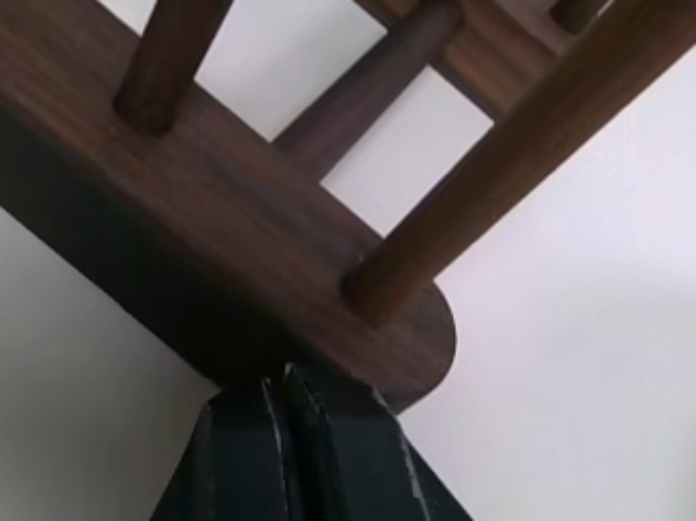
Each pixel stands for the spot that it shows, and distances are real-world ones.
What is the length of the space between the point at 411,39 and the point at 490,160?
0.090m

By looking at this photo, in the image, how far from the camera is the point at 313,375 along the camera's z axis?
0.084m

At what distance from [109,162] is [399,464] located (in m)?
0.053

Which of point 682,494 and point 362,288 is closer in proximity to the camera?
point 362,288

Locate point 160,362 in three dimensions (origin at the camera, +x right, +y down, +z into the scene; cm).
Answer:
(-2.4, 1.3, 10.4)

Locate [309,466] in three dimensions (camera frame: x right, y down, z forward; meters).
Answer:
(-0.003, 0.017, 0.070)

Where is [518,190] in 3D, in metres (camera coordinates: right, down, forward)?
(0.017, -0.007, 0.089)

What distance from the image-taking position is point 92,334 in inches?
4.00

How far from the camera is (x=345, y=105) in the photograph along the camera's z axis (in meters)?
0.140

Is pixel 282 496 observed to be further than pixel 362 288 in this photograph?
No

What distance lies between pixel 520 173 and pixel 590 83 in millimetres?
10

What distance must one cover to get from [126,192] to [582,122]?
5.1 centimetres

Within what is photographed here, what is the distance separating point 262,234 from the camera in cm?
10.4

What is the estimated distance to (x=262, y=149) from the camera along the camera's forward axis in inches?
4.39

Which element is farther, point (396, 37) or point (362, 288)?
point (396, 37)

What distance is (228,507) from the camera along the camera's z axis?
0.210 ft

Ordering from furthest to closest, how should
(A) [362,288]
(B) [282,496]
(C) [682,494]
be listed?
1. (C) [682,494]
2. (A) [362,288]
3. (B) [282,496]

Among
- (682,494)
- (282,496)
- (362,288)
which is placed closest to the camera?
(282,496)

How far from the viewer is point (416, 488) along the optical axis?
69 mm

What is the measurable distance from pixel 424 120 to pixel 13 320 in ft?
0.332

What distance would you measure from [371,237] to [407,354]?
0.65 inches

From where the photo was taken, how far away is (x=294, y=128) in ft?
0.415

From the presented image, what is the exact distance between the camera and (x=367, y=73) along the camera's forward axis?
0.155 m
